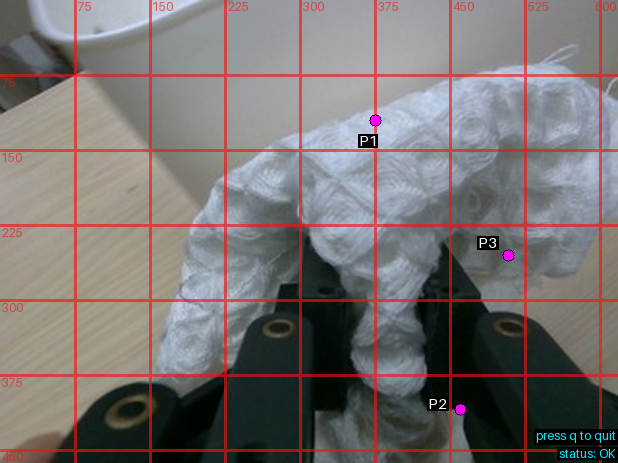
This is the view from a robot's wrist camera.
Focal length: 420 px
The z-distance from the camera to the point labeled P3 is 103 mm.
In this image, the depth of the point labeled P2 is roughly 78 mm.
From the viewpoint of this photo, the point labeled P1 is 88 mm away.
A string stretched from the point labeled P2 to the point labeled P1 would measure 60 mm.
